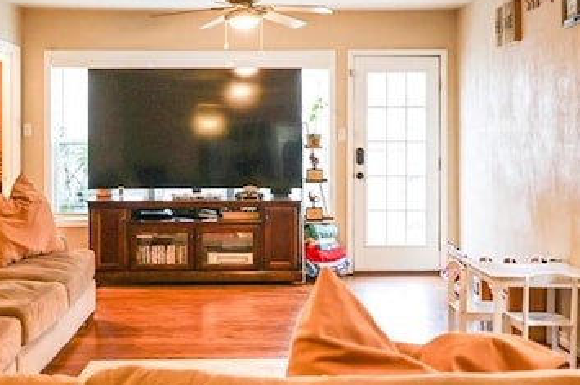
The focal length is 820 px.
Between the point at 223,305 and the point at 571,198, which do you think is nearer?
the point at 571,198

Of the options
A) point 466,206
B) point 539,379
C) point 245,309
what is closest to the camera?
point 539,379

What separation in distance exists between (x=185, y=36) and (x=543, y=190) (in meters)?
3.87

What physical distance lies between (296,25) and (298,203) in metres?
1.83

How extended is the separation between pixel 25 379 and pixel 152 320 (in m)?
4.69

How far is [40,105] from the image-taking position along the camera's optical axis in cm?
773

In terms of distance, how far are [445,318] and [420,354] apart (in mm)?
4439

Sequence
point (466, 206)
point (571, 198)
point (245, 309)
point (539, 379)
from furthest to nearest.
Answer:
point (466, 206)
point (245, 309)
point (571, 198)
point (539, 379)

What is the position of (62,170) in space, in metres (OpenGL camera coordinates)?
(-2.17, 0.21, -7.85)

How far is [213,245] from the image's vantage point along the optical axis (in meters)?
7.37

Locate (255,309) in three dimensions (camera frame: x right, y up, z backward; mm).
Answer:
(-258, -878, -6124)

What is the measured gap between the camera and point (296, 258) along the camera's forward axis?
288 inches

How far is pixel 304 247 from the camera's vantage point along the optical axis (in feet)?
25.1

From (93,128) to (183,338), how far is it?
10.2 ft

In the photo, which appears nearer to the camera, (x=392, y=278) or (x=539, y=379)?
(x=539, y=379)

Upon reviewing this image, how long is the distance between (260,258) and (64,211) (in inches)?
78.2

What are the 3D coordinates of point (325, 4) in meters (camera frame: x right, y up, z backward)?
(0.31, 1.66, -7.37)

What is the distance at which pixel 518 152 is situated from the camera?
591cm

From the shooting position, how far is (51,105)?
777cm

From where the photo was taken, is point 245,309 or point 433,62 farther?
point 433,62

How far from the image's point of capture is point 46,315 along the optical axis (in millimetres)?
4034

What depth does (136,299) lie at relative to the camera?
6574 mm

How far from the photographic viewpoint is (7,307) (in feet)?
12.1
